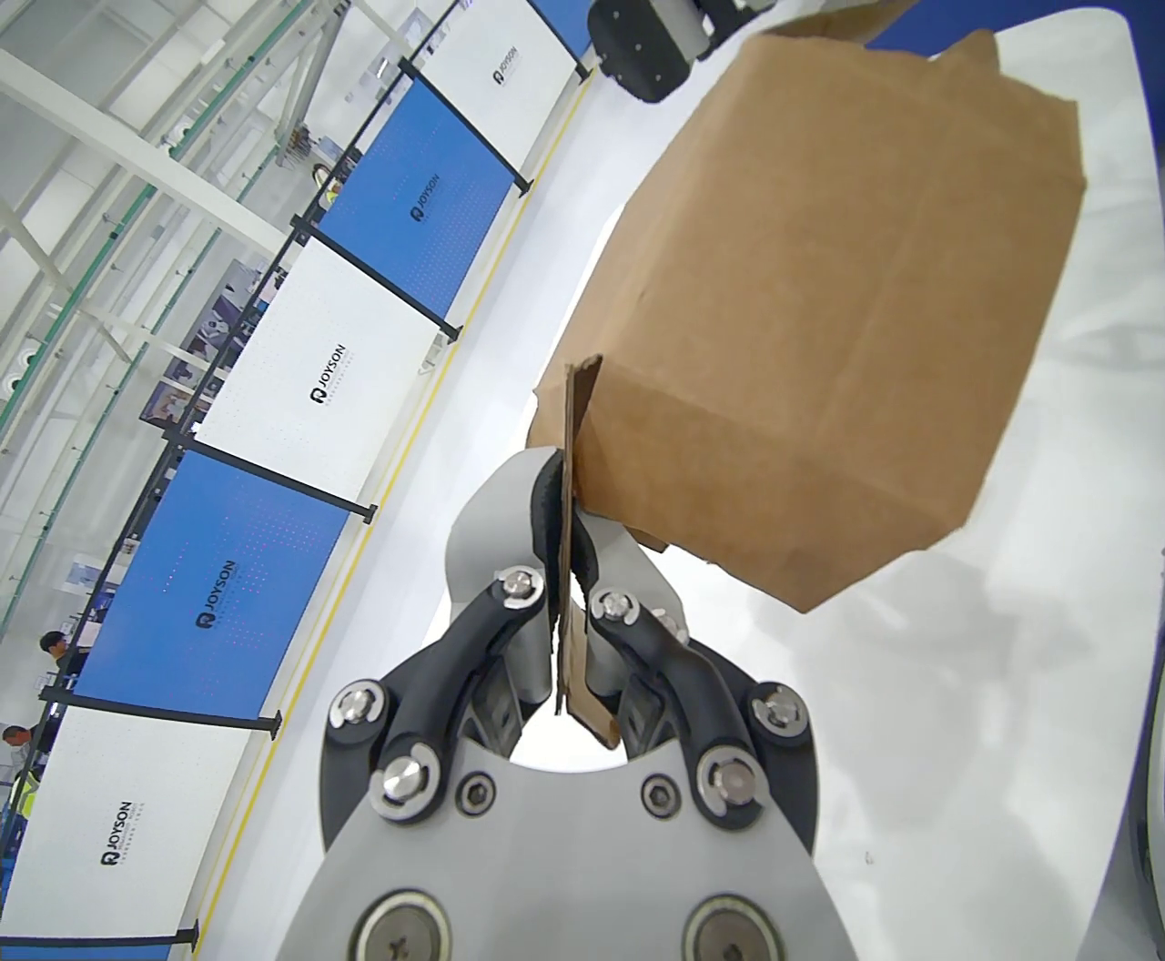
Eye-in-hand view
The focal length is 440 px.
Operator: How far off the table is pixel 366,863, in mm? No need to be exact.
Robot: Its height is 276 mm.
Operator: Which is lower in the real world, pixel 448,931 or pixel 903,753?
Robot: It's pixel 903,753.
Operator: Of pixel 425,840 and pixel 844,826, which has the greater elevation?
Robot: Pixel 425,840 is higher.
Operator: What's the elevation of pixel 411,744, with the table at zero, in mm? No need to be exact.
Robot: It's 271 mm up.
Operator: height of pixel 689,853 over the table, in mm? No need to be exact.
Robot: Its height is 248 mm.
